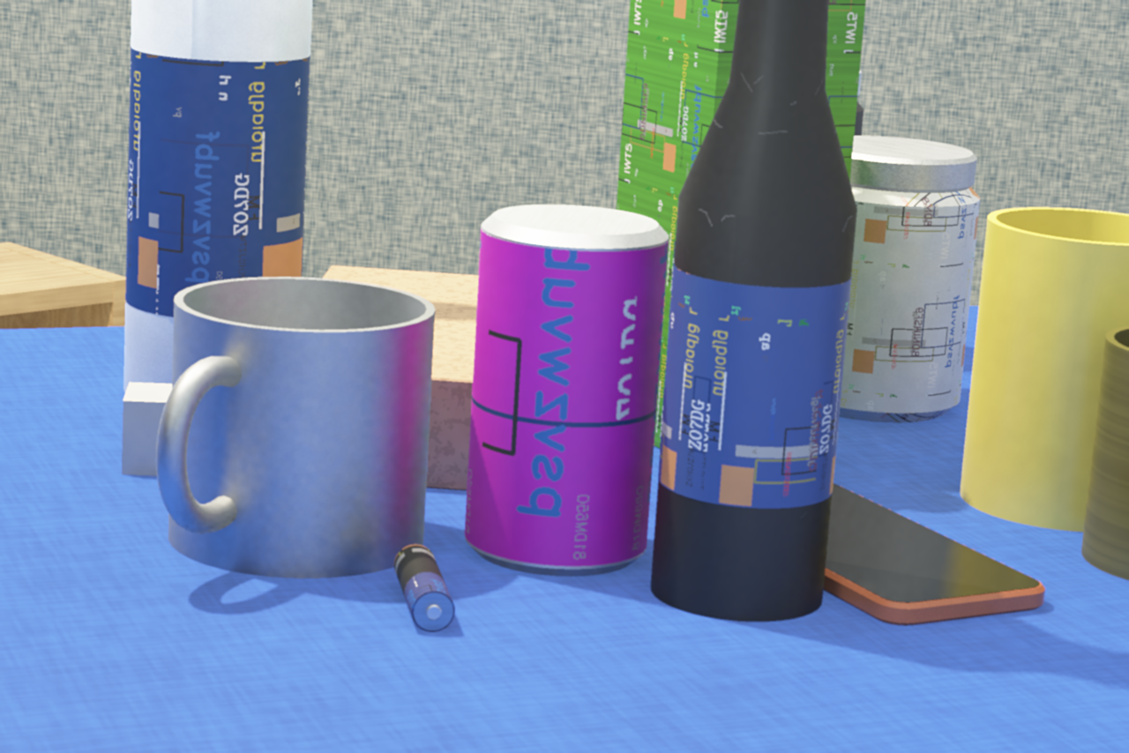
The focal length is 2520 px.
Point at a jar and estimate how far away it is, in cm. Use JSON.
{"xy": [908, 279], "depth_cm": 111.2}
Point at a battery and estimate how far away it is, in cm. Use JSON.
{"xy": [424, 588], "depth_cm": 82.0}
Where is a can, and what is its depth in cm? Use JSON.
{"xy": [564, 388], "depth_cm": 86.6}
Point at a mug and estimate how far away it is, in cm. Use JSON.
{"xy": [296, 426], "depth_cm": 85.3}
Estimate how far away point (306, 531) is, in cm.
86.2
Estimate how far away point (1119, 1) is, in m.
3.895
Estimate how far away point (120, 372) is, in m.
1.136
